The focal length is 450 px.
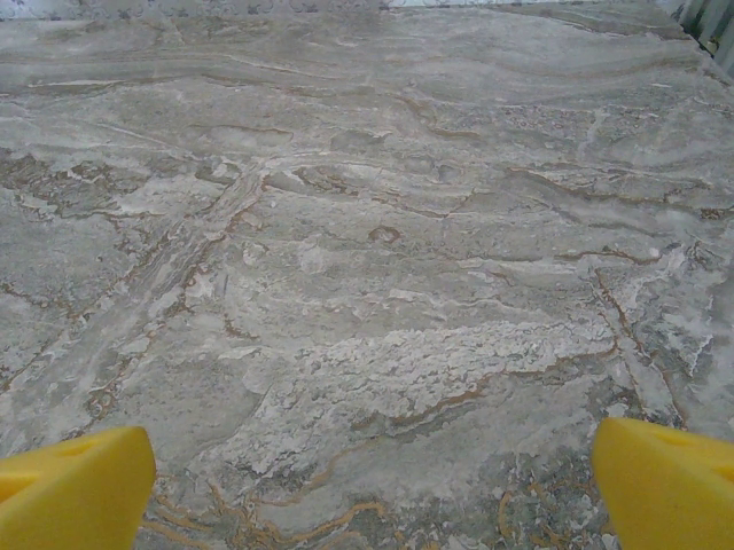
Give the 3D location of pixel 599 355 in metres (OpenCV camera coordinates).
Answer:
(0.089, 0.031, 0.172)

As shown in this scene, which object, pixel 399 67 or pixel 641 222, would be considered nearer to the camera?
pixel 641 222

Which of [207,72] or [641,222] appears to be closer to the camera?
[641,222]

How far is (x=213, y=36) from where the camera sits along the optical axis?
359 mm

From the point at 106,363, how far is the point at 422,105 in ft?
0.746

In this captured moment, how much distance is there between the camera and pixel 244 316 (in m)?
0.189

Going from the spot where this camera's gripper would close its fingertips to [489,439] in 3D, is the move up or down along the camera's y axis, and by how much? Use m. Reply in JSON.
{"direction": "down", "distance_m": 0.021}

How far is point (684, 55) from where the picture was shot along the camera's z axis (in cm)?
31.7

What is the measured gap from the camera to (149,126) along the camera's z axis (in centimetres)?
28.1

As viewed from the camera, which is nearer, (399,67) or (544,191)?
(544,191)

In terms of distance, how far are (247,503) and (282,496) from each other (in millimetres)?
11

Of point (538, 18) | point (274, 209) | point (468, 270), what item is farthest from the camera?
point (538, 18)

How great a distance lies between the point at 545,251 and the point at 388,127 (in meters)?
0.123

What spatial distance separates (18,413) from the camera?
0.541ft

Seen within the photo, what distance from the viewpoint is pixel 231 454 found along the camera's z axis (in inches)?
6.04

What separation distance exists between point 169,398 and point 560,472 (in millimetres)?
141

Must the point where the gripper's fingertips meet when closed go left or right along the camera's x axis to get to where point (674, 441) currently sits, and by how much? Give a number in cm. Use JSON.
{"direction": "right", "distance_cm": 5.3}

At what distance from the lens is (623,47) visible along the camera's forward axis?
1.071 feet

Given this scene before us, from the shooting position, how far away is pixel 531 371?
0.555 feet

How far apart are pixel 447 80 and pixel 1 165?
28.1cm

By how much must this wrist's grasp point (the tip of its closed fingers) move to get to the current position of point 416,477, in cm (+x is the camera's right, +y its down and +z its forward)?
(1.5, 3.1, 5.4)

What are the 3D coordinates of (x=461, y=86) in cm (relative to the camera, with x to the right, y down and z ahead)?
(6.2, -12.7, 29.9)

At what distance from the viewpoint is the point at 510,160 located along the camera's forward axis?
0.813 ft

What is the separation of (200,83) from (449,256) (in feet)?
0.744

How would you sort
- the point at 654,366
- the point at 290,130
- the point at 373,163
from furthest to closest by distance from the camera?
the point at 290,130
the point at 373,163
the point at 654,366

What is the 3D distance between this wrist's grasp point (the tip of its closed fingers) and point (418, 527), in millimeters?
63

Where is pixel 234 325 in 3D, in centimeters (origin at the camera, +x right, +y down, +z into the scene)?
(-5.6, 2.1, 18.6)
